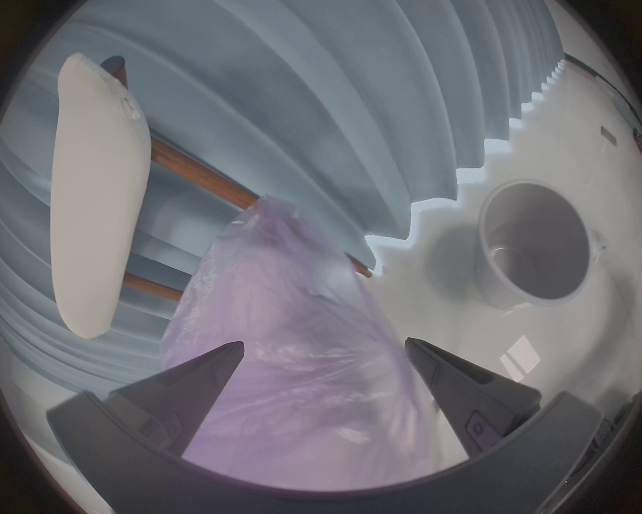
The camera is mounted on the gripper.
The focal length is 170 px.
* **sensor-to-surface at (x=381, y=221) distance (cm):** 44
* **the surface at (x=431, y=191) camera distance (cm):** 45
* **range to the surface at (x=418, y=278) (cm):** 47
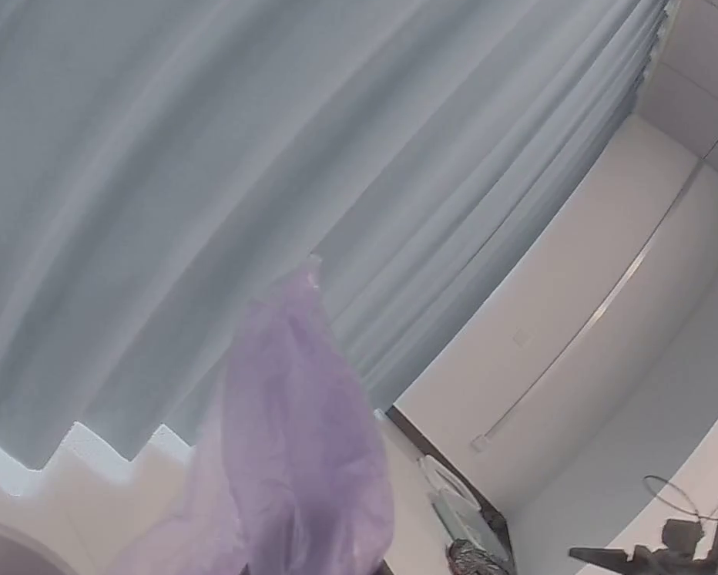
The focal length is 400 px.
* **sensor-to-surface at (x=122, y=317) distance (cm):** 44
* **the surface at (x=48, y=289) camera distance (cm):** 40
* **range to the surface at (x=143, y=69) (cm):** 29
